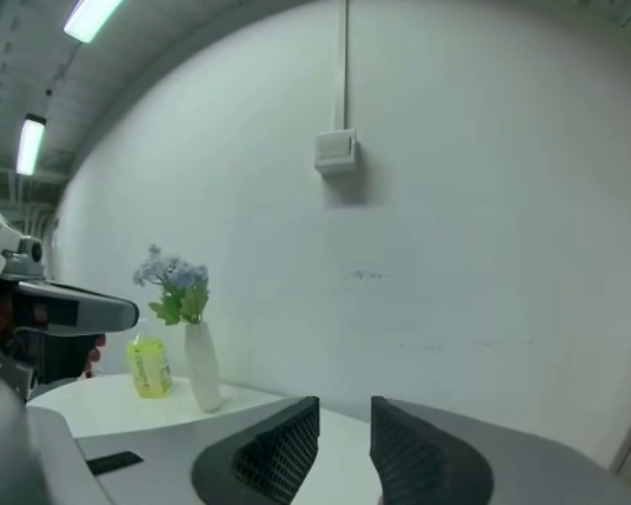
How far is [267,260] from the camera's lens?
1.718 feet

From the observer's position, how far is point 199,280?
0.41m

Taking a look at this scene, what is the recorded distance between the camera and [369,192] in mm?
453

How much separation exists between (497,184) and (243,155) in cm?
64.7

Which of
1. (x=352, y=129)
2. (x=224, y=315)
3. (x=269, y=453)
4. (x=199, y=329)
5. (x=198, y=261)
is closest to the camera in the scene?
(x=269, y=453)

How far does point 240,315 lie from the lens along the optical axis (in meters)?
0.54

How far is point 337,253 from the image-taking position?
0.46 m

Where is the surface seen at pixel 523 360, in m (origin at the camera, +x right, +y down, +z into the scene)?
(0.447, 0.213, 0.275)

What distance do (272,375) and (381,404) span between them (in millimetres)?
490

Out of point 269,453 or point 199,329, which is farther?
point 199,329

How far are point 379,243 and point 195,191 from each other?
59.8 cm

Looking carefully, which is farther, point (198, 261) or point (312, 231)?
point (198, 261)

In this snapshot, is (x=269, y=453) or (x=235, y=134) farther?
(x=235, y=134)

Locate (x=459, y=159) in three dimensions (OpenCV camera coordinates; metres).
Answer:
(0.302, -0.219, 0.390)

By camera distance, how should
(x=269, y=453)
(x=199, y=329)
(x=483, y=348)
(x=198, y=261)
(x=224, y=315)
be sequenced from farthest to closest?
(x=198, y=261) > (x=224, y=315) > (x=199, y=329) > (x=483, y=348) > (x=269, y=453)

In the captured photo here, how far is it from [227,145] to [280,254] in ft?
1.34

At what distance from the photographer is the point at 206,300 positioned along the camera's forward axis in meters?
0.45

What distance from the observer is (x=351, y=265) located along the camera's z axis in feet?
1.46

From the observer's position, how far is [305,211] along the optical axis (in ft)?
1.64

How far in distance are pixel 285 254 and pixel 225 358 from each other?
1.161 ft

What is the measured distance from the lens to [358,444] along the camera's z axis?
0.919ft

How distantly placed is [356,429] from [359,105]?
75.4cm

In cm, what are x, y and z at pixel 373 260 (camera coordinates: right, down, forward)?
(12.2, 1.4, 43.1)
